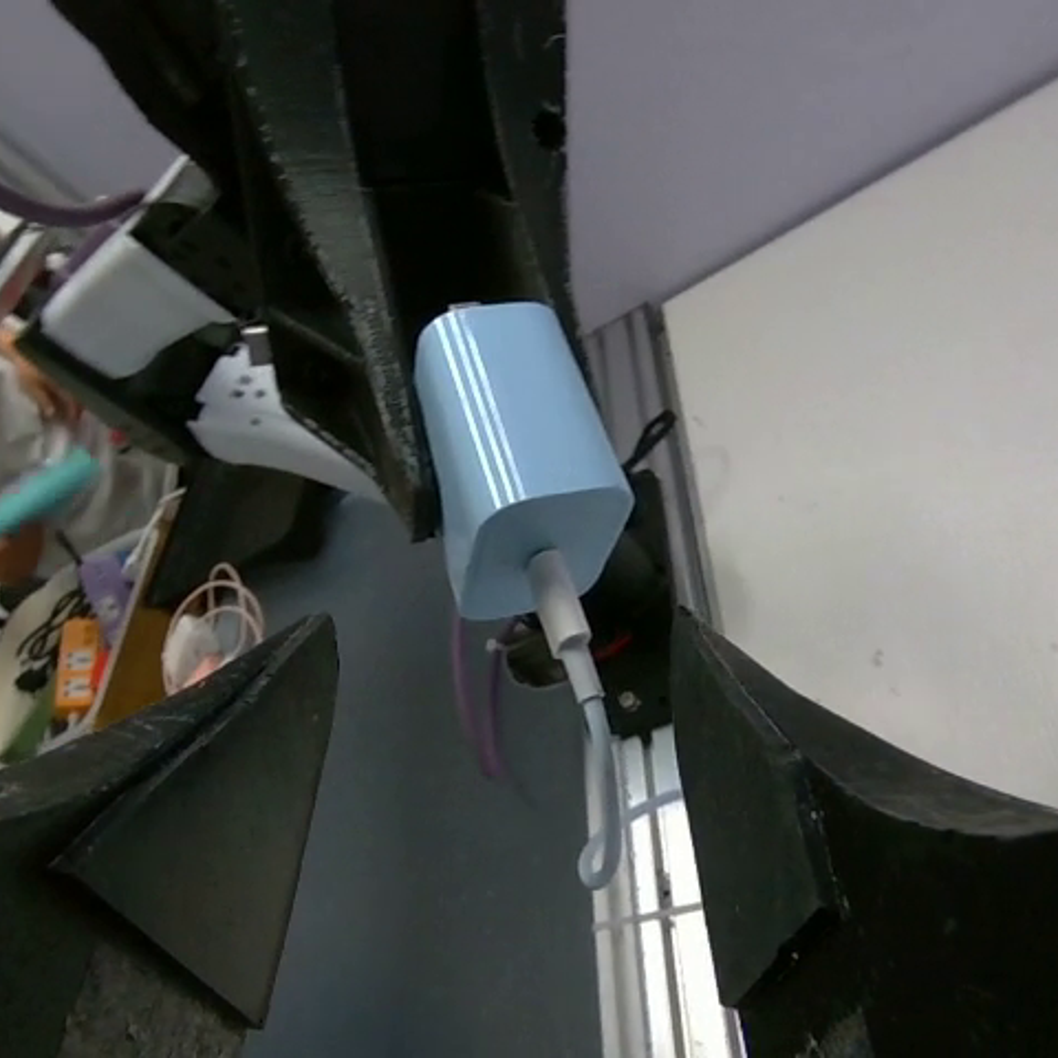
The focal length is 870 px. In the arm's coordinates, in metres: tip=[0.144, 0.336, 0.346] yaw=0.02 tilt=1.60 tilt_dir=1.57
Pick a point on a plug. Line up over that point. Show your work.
Plug: at (510, 452)
Going straight down, the gripper lands at: (1003, 1014)
Offset right in the picture ~ 0.017 m (as if seen from straight overhead; perspective puts the point's pixel left of the landing spot)
Offset up in the picture ~ 0.016 m
Picture right, in the arm's axes = (cos(yaw), sin(yaw)) = (cos(0.02), sin(0.02)) = (1.000, 0.020)
Picture up, in the arm's axes = (-sin(yaw), cos(yaw)) = (-0.020, 1.000)
Move = offset right * picture right + offset up * picture up = 0.017 * (1.000, 0.020) + 0.016 * (-0.020, 1.000) = (0.017, 0.016) m
New position = tip + move = (0.144, 0.336) + (0.017, 0.016) = (0.161, 0.352) m
Distance to move = sqrt(0.017**2 + 0.016**2) = 0.023 m
Already lined up (within 0.02 m)? 0.023 >= 0.02, so no
